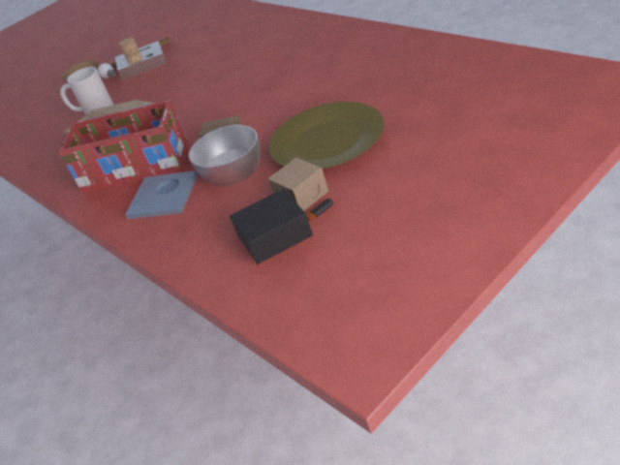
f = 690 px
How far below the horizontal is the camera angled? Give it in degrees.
39 deg
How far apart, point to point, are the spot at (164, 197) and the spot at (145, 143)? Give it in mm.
113 millimetres
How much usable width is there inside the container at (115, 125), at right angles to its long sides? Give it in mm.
90 millimetres
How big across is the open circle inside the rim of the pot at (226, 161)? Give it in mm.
124 millimetres
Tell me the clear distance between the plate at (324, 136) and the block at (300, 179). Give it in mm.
8 millimetres
